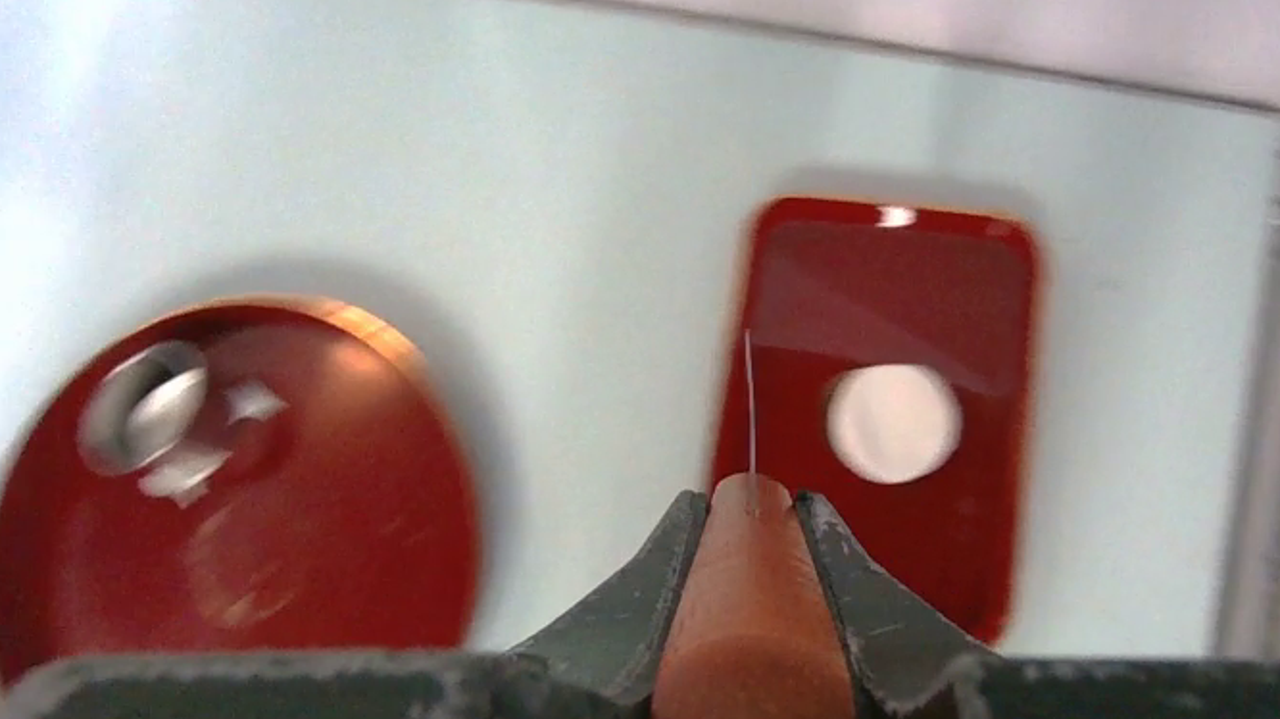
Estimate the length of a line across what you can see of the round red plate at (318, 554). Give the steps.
True size ~ 27.4 cm
Opposite edges: (0, 504), (461, 463)
Apparent size = sqrt((461 - 0)**2 + (504 - 463)**2) = 463 px
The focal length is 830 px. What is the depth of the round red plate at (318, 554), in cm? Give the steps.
Distance from the camera = focal length * true size / apparent size = 830 * 27.4 / 463 = 49.1 cm
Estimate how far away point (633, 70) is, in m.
0.512
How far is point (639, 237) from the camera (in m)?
0.492
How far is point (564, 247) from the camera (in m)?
0.496
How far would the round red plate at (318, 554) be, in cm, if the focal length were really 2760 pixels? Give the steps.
Distance from the camera = focal length * true size / apparent size = 2760 * 27.4 / 463 = 163.3 cm
